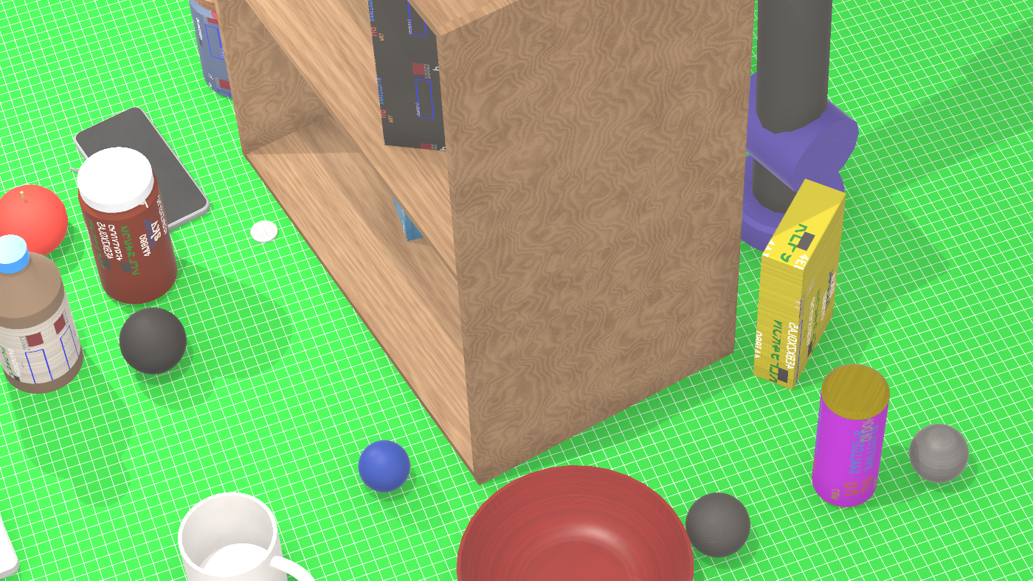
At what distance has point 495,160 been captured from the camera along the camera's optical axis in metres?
1.773

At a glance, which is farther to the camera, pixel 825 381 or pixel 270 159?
pixel 270 159

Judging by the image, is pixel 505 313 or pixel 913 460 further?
pixel 913 460

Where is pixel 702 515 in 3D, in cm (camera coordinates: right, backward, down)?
(14.7, -199.2, 17.8)

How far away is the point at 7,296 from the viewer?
205.4 centimetres

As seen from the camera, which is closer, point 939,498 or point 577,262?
point 577,262

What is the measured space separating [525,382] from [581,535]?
0.451ft

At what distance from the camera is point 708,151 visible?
1910 millimetres

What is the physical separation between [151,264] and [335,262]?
162mm

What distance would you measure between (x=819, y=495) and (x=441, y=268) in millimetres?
393

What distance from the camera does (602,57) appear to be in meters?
1.755

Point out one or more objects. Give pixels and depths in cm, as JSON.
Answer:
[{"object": "coin", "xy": [263, 231], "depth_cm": 224.1}]

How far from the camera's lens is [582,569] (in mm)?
2017

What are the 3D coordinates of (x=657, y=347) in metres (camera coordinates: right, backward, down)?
(0.115, -2.072, 0.047)

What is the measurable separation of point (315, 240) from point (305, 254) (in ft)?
0.051

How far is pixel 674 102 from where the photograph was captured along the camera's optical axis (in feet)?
6.039

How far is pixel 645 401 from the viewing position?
2.119m

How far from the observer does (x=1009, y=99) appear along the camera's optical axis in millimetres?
2308
